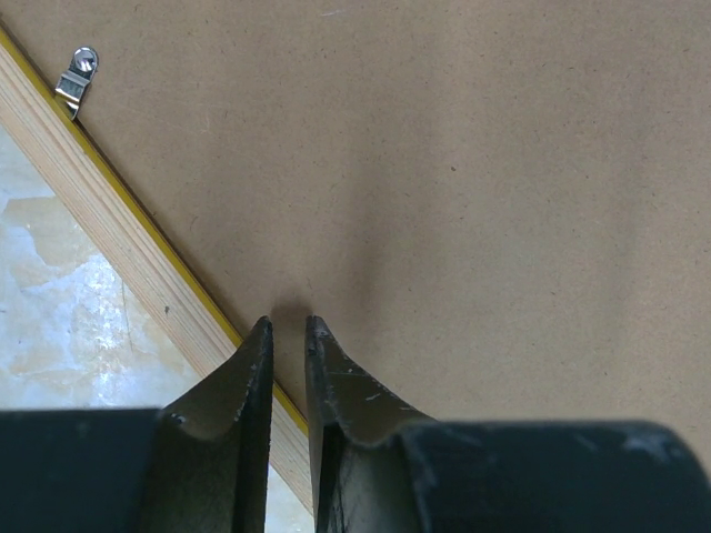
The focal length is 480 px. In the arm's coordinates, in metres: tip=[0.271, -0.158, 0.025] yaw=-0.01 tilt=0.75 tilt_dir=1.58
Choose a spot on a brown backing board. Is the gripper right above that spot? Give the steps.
Brown backing board: pixel (447, 172)
Going straight down, the gripper lands at: (290, 321)
Error right in the picture ≈ 0.049 m
Error up in the picture ≈ 0.048 m
Picture right, in the arm's axes = (cos(yaw), sin(yaw)) = (cos(-0.01), sin(-0.01)) = (1.000, -0.010)
Picture up, in the arm's axes = (-sin(yaw), cos(yaw)) = (0.010, 1.000)
Move = error right × picture right + error up × picture up = 0.049 × (1.000, -0.010) + 0.048 × (0.010, 1.000) = (0.049, 0.048) m
Goal = tip + move = (0.271, -0.158) + (0.049, 0.048) = (0.320, -0.110) m
Length of the move = √(0.049² + 0.048²) = 0.069 m
Lined up (within 0.02 m)? 0.069 ≥ 0.02, so no
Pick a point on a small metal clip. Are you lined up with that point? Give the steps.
Small metal clip: pixel (77, 77)
Going straight down, the gripper lands at: (290, 321)
Error right in the picture ≈ -0.066 m
Error up in the picture ≈ 0.076 m
Picture right, in the arm's axes = (cos(yaw), sin(yaw)) = (cos(-0.01), sin(-0.01)) = (1.000, -0.010)
Picture up, in the arm's axes = (-sin(yaw), cos(yaw)) = (0.010, 1.000)
Move = error right × picture right + error up × picture up = -0.066 × (1.000, -0.010) + 0.076 × (0.010, 1.000) = (-0.065, 0.077) m
Goal = tip + move = (0.271, -0.158) + (-0.065, 0.077) = (0.206, -0.081) m
Length of the move = √((-0.065)² + 0.077²) = 0.101 m
Lined up (within 0.02 m)? 0.101 ≥ 0.02, so no
